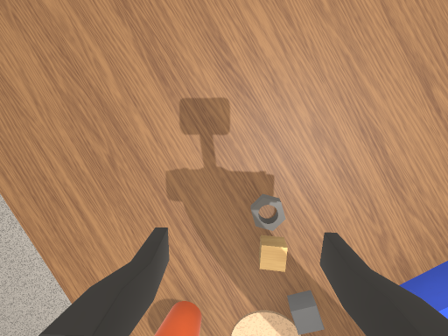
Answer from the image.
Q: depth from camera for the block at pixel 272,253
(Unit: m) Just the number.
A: 0.30
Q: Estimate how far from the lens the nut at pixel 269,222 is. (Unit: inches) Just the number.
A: 12
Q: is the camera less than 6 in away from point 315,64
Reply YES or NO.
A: NO
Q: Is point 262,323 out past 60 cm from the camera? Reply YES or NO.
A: NO
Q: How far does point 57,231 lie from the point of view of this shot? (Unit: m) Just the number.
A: 0.36
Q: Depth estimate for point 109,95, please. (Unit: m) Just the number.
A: 0.33
